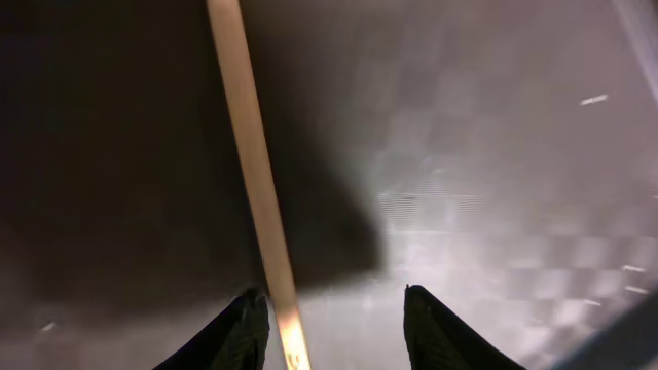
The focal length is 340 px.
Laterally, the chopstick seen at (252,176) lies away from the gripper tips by 2.2 cm to the left.
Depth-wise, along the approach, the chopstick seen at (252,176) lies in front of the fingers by 1.6 cm.
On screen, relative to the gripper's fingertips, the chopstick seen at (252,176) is higher.
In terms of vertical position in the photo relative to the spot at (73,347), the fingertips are further up.
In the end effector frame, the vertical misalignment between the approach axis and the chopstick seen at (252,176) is 3.2 cm up.
